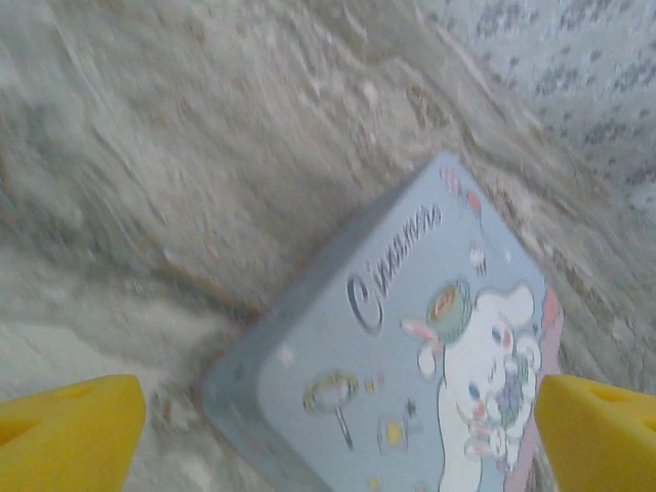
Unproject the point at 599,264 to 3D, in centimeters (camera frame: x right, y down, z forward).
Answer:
(33.2, 2.3, 48.4)

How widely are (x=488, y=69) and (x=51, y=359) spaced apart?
1.657ft

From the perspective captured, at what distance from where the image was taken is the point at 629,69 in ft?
1.490

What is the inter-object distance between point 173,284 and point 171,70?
0.125 meters

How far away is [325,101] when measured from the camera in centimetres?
29.2

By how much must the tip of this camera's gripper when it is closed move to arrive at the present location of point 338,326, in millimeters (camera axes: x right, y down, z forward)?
(3, -6, 49)

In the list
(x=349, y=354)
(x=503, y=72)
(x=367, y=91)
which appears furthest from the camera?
(x=503, y=72)

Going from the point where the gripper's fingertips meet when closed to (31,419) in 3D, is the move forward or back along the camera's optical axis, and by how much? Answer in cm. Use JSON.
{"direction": "back", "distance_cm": 2.2}

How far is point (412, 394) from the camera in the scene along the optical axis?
6.03 inches

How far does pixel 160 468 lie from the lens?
165mm

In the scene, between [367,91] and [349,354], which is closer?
[349,354]

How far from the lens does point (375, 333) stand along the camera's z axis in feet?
0.494

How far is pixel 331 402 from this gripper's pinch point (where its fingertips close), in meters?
0.042

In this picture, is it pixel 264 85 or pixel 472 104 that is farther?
pixel 472 104

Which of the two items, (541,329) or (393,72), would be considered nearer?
(541,329)

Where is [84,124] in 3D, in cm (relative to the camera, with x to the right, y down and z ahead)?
(-11.5, -5.8, 19.0)

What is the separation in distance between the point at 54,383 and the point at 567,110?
59.1cm

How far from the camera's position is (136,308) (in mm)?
178

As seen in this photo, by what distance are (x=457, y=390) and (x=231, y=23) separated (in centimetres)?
25.8

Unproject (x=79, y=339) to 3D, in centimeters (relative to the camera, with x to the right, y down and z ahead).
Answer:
(-10.0, 3.8, 16.2)

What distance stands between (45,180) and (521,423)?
0.243 meters

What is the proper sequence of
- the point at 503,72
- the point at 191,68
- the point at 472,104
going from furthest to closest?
the point at 503,72 → the point at 472,104 → the point at 191,68

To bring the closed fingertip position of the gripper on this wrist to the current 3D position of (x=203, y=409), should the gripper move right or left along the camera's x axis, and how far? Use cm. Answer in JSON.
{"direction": "left", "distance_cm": 5.6}

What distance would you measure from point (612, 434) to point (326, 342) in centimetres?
8.5

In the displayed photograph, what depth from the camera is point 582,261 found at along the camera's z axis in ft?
1.509

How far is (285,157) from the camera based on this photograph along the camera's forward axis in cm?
25.5

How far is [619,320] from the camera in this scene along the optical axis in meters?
0.467
